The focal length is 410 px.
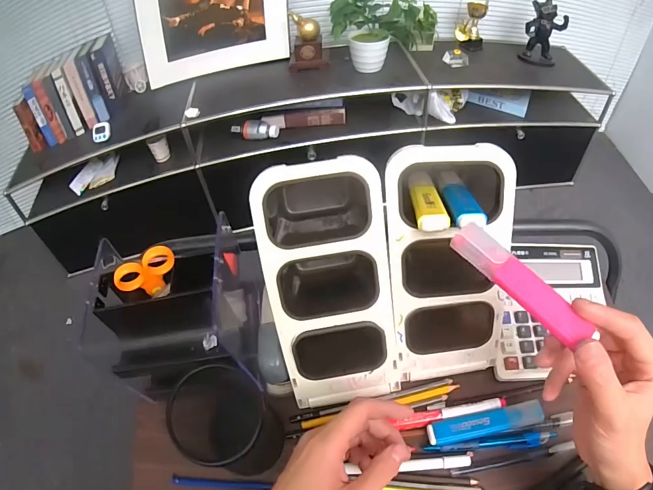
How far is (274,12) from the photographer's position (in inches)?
47.07

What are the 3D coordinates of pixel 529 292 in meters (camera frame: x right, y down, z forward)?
(0.129, 0.028, 0.237)

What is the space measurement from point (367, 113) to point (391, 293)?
3.503 ft

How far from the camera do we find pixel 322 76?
124.3cm

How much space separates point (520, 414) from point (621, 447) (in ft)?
0.48

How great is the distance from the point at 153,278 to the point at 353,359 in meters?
0.20

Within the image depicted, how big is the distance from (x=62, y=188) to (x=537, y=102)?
1.75 meters

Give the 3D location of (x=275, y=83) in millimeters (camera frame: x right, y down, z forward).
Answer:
(-182, -517, 1239)

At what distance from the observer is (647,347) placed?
8.10 inches

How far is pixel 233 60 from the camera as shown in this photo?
1247 millimetres

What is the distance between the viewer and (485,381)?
1.283 feet

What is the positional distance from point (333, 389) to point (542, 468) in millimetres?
229

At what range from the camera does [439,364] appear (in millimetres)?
383

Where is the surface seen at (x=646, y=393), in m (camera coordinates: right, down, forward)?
(0.217, 0.098, 0.203)

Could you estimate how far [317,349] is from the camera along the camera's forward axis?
1.192 feet

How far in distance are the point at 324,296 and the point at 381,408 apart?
112 mm

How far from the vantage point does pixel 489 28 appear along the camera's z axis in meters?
1.29

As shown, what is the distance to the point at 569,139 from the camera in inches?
54.03
